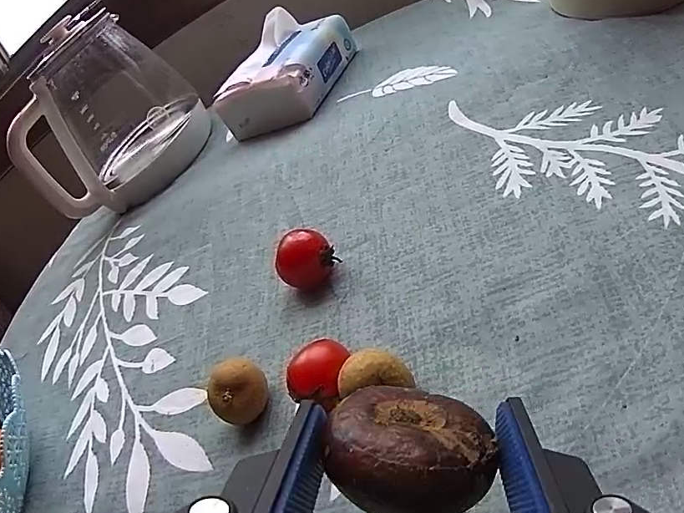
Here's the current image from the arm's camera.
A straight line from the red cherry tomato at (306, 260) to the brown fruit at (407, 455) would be 157 millimeters long.
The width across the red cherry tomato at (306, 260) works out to 30 millimeters.
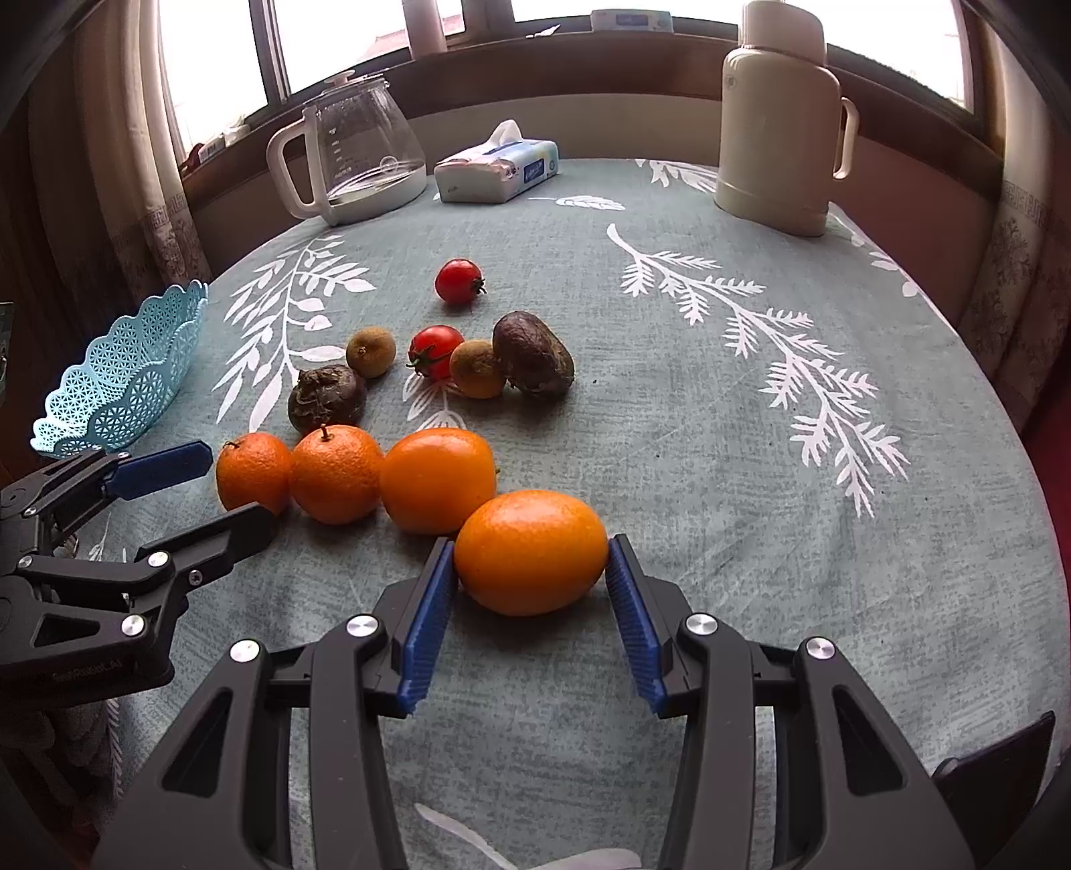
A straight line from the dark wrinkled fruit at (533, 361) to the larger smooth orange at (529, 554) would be 84 millimeters long.
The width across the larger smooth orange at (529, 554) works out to 43 millimeters.
